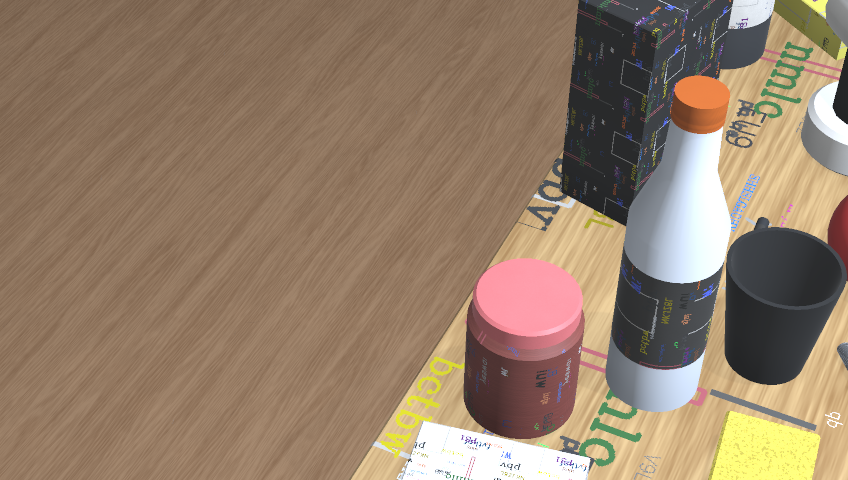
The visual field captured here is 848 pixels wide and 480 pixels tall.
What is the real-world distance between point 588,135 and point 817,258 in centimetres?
18.7

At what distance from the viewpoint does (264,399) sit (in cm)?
197.9

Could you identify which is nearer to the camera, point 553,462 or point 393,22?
point 553,462

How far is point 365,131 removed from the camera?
2.402m

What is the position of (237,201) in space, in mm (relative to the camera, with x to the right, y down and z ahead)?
(-289, -60, 2272)

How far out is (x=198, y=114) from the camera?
7.970ft

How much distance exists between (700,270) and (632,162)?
0.607ft

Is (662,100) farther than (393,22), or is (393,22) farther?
(393,22)

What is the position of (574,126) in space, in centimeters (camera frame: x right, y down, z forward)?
(10.6, -8.0, 103.7)

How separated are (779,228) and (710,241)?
0.394 feet

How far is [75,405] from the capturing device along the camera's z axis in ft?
6.453

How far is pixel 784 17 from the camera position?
4.104ft

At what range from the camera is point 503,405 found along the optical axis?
0.887 m

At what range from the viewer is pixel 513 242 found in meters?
1.044

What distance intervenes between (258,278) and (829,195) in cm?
119.7

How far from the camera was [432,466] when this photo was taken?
0.865 meters

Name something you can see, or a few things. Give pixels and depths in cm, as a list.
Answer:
- jar (523,348): 85.4 cm

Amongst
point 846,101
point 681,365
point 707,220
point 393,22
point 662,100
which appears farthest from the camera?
point 393,22
